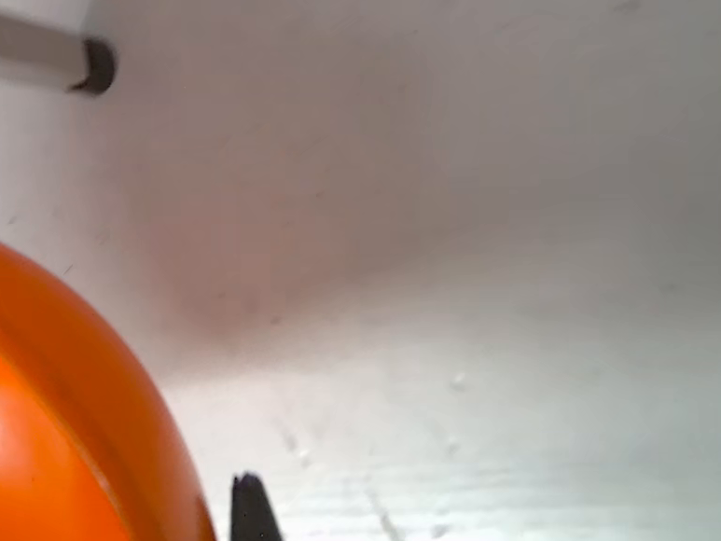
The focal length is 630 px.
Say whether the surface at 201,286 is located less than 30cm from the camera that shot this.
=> Yes
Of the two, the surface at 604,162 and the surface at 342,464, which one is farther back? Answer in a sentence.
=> The surface at 342,464, it's more distant.
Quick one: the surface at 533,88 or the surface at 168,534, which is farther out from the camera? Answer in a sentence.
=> The surface at 533,88 lies farther out.
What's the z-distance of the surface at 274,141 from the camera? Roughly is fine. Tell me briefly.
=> About 16cm from the camera.
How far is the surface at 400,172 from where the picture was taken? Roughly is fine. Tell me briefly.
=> Approximately 15cm.
